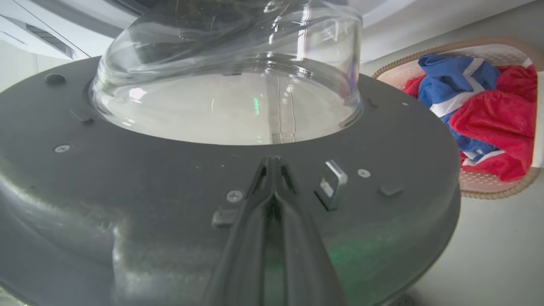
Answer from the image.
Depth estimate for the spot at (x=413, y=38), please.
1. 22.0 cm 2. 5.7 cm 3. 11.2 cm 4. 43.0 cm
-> 4. 43.0 cm
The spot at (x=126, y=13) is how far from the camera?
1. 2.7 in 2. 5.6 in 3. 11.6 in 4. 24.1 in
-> 3. 11.6 in
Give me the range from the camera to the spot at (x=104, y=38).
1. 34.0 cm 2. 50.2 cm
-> 1. 34.0 cm
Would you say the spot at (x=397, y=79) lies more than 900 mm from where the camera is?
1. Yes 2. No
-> 2. No
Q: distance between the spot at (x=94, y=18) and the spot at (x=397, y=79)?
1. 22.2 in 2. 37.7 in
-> 1. 22.2 in
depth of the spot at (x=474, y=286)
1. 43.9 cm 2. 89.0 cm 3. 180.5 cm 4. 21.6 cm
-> 1. 43.9 cm
